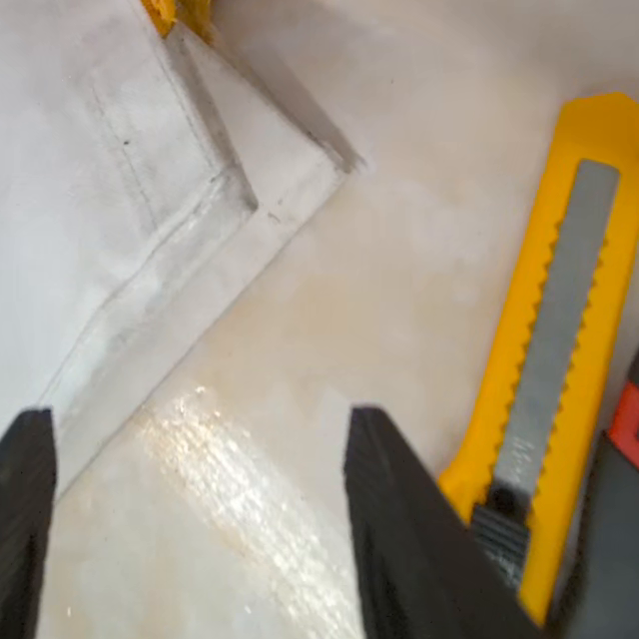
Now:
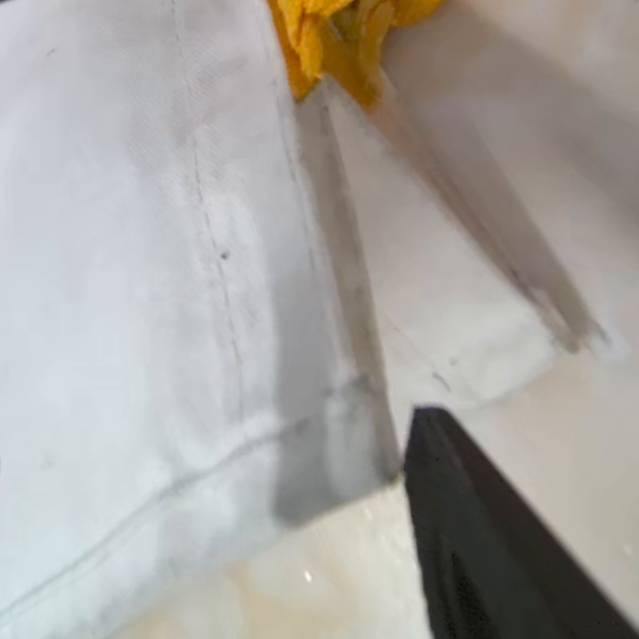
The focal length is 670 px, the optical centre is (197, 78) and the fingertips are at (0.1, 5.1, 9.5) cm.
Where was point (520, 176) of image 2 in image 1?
[306, 75]
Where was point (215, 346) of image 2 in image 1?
[128, 200]
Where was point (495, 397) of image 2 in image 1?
[308, 218]
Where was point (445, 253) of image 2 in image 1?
[268, 127]
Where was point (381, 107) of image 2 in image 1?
[216, 45]
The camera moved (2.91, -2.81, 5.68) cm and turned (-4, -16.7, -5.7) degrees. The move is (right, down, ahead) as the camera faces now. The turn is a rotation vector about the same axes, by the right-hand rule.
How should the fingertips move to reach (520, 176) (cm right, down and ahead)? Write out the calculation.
In image 1: (306, 75)
Lens distortion: small
Without the rotation = (306, 75) rotated by (4, 16.7, 5.7) degrees = (525, 48)
Parallax in y = 48 - 176 = -128 px
Pixels from centre = 48 - 78 = -30 px
Depth = (focal length * move down - pixels from centre * move ahead) / parallax = (670 * (-2.81) - (-30) * 5.68) / (-128) = (-1882.7 - (-170.4)) / (-128) = -1712.3 / (-128) = 13.4 cm
Right of the camera ~ 6.5 cm
Down from the camera ~ 1.8 cm
Offset = (right, down, depth) - fingertips = (6.5, 1.8, 13.4) - (0.1, 5.1, 9.5) = (6.4, -3.3, 3.9) cm
Between the fingers? no
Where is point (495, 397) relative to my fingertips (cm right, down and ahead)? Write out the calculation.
In image 1: (308, 218)
Lens distortion: small
Without the rotation = (308, 218) rotated by (4, 16.7, 5.7) degrees = (508, 202)
Parallax in y = 202 - 397 = -195 px
Pixels from centre = 202 - 78 = 124 px
Depth = (focal length * move down - pixels from centre * move ahead) / parallax = (670 * (-2.81) - 124 * 5.68) / (-195) = (-1882.7 - 704.32) / (-195) = -2587.02 / (-195) = 13.3 cm
Right of the camera ~ 5.9 cm
Down from the camera ~ 5.9 cm
Offset = (right, down, depth) - fingertips = (5.9, 5.9, 13.3) - (0.1, 5.1, 9.5) = (5.8, 0.8, 3.8) cm
Between the fingers? no
